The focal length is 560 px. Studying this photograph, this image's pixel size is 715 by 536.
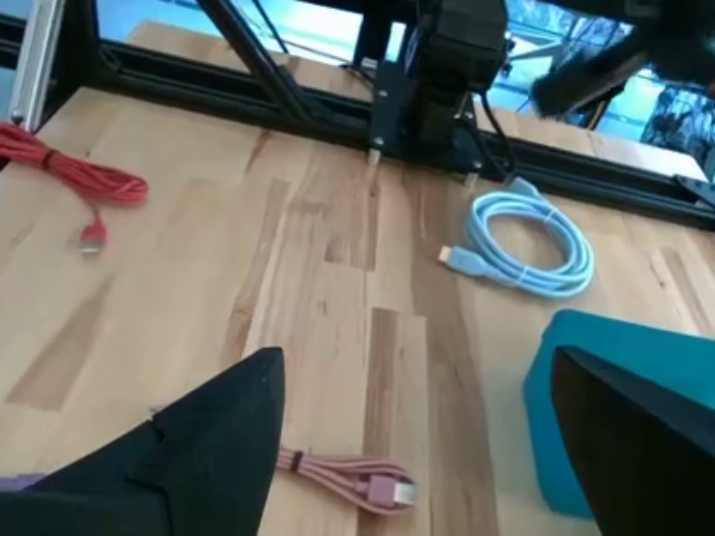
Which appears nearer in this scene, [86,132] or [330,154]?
[86,132]

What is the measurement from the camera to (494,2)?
504mm

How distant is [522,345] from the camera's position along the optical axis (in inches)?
17.48

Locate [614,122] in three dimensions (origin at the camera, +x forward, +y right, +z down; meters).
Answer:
(2.709, 1.273, -0.720)

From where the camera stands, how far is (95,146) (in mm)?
505

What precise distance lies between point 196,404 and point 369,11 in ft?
2.842

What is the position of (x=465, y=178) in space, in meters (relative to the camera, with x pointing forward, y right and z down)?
(0.593, 0.116, -0.095)

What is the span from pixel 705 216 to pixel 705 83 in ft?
1.531

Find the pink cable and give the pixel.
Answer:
(348, 480)

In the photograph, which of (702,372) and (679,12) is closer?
(679,12)

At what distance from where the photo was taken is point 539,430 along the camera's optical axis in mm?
370

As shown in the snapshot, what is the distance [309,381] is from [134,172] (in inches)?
10.07

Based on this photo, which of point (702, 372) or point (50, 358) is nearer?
point (50, 358)

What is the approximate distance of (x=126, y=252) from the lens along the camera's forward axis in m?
0.424

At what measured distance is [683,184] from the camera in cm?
66.0

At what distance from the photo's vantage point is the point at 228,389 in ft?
0.279

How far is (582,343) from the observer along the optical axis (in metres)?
0.387

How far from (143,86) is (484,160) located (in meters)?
0.360
